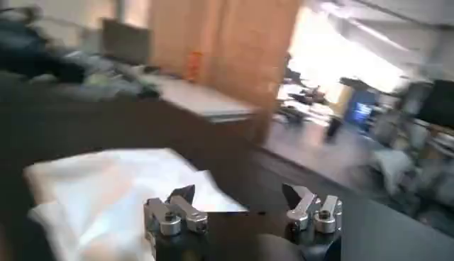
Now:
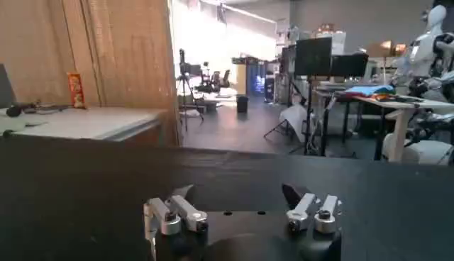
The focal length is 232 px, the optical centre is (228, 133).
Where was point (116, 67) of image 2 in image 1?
[231, 56]
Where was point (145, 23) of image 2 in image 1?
[270, 22]
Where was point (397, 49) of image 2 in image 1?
out of view
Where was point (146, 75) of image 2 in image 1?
[254, 70]
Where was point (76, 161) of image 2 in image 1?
[177, 127]
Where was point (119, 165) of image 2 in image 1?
[209, 144]
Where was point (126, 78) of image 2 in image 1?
[235, 68]
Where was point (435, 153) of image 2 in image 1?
out of view
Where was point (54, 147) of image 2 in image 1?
[164, 109]
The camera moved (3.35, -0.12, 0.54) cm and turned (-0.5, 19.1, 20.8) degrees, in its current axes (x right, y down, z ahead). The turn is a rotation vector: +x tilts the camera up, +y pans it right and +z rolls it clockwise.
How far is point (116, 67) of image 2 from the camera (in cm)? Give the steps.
Match in image 1: (231, 56)
Lens distortion: small
Corrected for the turn = (231, 56) rotated by (0.5, -19.1, -20.8) degrees = (122, 67)
Disparity in x = 122 − 116 = 6 px, too small to triangulate
Depth by eye ≈ 144.6 cm
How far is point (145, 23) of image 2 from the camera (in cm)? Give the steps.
Match in image 1: (270, 22)
Lens distortion: small
Corrected for the turn = (270, 22) rotated by (0.5, -19.1, -20.8) degrees = (150, 23)
Disparity in x = 150 − 145 = 5 px, too small to triangulate
Depth by eye ≈ 134.2 cm
